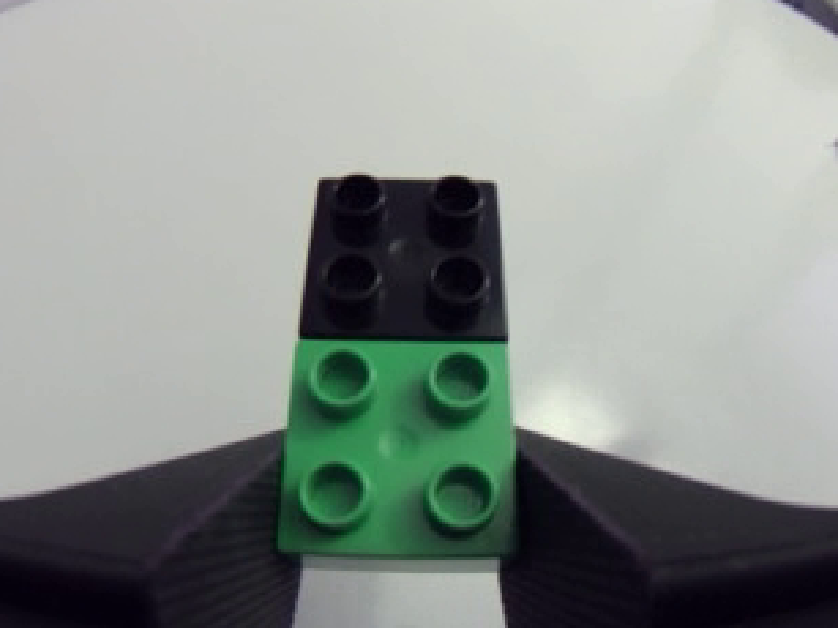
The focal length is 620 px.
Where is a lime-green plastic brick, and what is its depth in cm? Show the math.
Pixel: (402, 413)
Endpoints: (285, 447), (514, 447)
Span in the image = 514 − 285 = 229 px
True span ≈ 3.3 cm
Depth = focal length × true span / span in the image = 620 × 3.3 / 229 = 8.9 cm
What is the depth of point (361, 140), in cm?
29.5
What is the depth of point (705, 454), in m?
0.214
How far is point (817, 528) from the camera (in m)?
0.040
